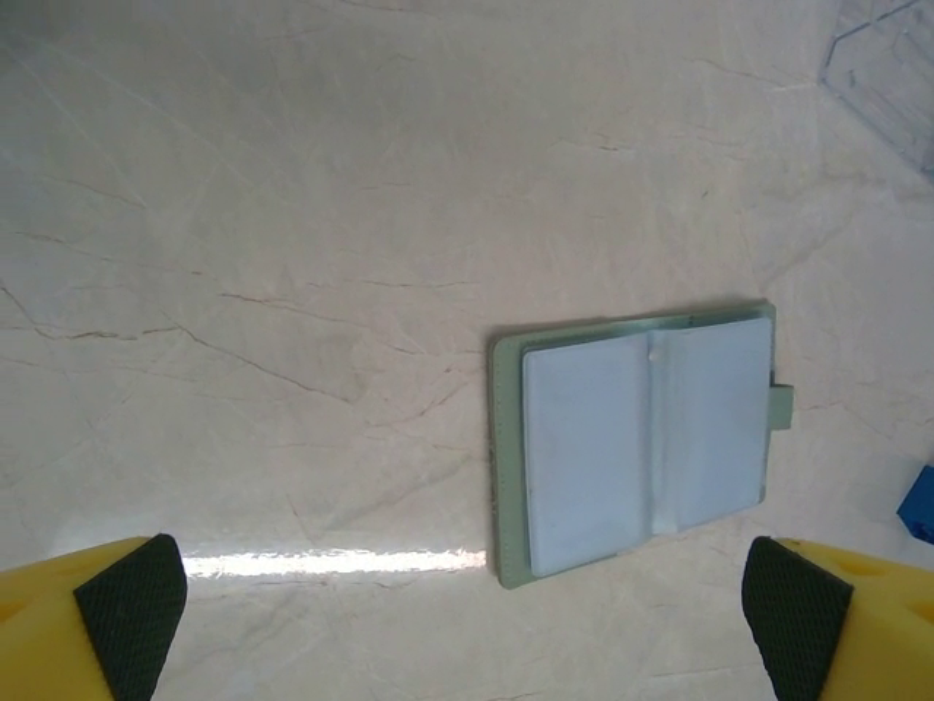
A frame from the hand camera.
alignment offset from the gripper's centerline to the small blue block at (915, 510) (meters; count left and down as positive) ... -0.29, 0.17
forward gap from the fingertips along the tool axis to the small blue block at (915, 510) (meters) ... 0.21
